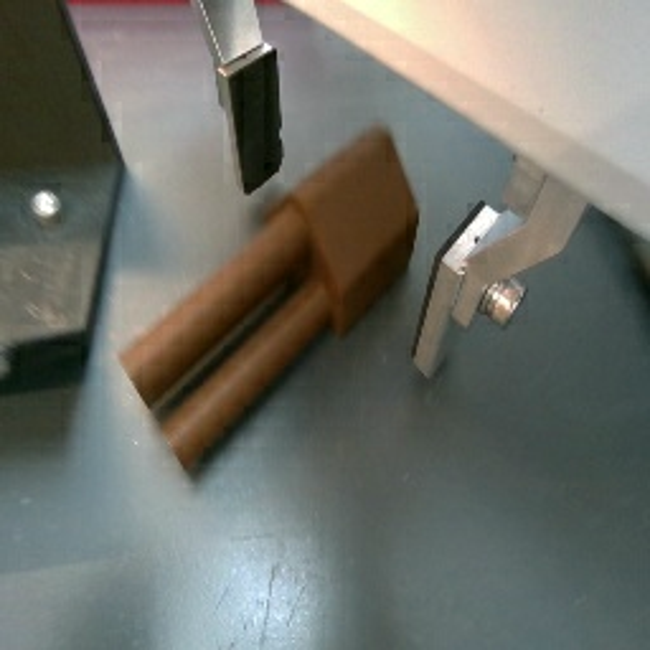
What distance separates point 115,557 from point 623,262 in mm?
195

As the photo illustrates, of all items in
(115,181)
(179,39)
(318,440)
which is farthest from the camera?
(179,39)

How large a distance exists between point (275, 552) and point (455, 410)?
6.5 centimetres

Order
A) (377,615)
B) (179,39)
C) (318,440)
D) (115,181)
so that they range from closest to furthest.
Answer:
(377,615) → (318,440) → (115,181) → (179,39)

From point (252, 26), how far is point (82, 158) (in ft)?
0.31

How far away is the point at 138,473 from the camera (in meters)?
0.12

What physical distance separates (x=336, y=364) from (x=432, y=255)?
0.05 metres

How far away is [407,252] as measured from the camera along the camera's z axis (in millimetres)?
146

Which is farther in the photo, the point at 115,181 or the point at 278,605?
the point at 115,181

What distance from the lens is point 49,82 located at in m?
0.15

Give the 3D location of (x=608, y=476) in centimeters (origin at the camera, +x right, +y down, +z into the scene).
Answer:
(8.7, 3.4, 11.8)

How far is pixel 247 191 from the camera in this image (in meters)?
0.16

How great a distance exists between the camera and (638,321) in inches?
5.60

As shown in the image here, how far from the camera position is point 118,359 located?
0.14 meters

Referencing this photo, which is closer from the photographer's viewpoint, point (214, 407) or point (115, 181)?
point (214, 407)

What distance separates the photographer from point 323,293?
13.1 cm

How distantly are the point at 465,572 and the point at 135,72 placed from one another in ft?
0.79

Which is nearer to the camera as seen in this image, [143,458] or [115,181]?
[143,458]

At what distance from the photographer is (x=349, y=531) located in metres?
0.11

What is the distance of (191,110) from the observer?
8.04 inches

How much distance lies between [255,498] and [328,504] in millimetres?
22

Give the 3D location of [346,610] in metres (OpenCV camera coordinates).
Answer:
(0.008, 0.057, 0.104)

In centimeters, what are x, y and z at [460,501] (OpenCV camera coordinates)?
(4.2, 3.9, 11.6)
